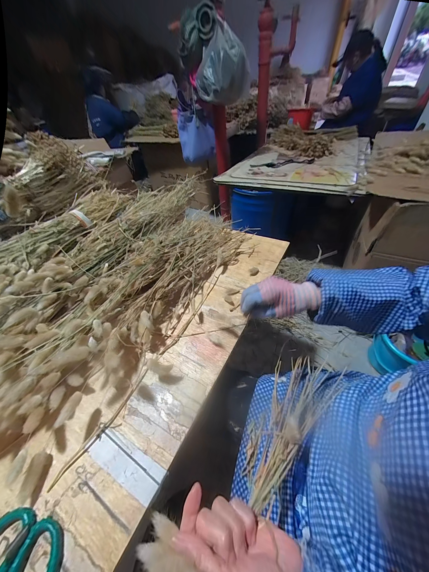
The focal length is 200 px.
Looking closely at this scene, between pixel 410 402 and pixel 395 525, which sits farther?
pixel 410 402

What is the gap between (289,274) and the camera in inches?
47.42

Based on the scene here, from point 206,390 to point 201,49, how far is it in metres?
1.523

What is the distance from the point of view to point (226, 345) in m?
0.373

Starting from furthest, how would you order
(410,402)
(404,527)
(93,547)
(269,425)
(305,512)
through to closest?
(269,425) → (305,512) → (93,547) → (410,402) → (404,527)

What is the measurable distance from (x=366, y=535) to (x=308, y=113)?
212.9 cm

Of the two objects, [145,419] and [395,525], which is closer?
[395,525]

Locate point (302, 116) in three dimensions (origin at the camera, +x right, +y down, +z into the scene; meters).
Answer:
(0.661, -1.268, 1.514)

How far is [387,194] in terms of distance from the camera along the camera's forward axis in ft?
2.067

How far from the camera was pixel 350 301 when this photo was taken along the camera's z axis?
343 mm

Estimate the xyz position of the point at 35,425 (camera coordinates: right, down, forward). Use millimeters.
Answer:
(-234, 182, 264)

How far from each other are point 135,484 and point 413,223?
0.938 m

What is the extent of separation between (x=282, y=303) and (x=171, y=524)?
0.302 meters

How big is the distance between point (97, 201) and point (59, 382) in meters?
0.515

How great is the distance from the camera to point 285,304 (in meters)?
0.353

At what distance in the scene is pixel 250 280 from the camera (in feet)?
1.577

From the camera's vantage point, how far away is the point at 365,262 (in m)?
0.779

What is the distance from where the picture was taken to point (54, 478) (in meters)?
0.268

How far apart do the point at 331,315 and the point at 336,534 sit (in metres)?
0.266

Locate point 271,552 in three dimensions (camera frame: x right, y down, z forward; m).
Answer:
(0.050, 0.235, 0.179)

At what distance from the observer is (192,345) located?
0.380 meters

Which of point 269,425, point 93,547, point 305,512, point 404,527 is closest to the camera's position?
point 404,527

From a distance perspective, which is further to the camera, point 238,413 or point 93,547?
point 238,413
